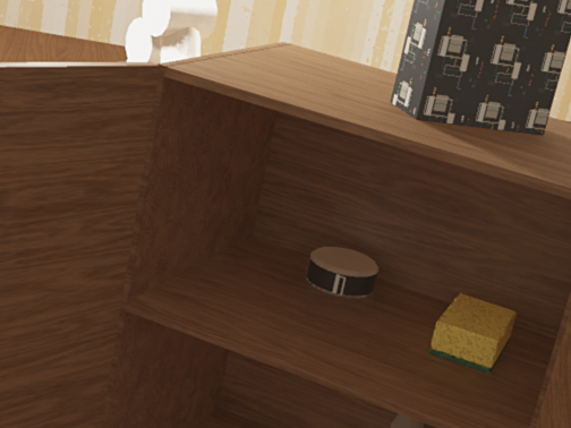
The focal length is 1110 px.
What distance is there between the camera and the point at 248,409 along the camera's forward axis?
5.011 feet

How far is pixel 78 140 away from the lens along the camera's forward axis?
1.068 m

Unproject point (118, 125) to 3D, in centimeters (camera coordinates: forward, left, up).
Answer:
(109.9, 16.3, 8.7)

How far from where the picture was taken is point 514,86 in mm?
1136

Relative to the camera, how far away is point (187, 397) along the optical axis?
1.432 meters

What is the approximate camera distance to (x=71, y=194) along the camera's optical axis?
1.086 metres

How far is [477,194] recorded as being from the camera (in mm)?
1331

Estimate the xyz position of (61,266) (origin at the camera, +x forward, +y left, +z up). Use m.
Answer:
(1.109, 0.220, -0.052)

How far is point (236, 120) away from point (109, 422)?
1.226ft

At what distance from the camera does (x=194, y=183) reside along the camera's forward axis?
1.255m

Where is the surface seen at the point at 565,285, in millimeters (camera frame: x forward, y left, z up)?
(1311, -334, -86)

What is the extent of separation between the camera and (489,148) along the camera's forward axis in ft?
3.468

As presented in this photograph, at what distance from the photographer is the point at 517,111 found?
1148mm
